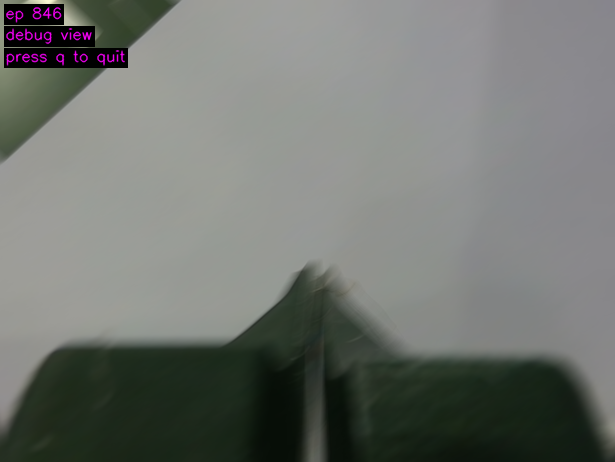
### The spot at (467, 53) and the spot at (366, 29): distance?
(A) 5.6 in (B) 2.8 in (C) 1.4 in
A

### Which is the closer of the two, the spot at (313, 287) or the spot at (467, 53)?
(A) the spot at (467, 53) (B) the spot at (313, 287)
B

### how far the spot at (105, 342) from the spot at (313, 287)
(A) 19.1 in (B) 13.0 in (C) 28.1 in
A

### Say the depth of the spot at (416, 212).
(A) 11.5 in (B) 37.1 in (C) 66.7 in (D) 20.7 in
D

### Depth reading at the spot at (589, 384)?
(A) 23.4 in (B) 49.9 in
A

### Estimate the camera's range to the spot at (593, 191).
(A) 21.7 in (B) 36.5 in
A

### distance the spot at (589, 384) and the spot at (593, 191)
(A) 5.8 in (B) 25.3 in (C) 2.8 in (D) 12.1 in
D

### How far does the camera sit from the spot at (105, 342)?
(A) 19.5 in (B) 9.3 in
A

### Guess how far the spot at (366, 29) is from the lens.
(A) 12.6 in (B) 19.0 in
B

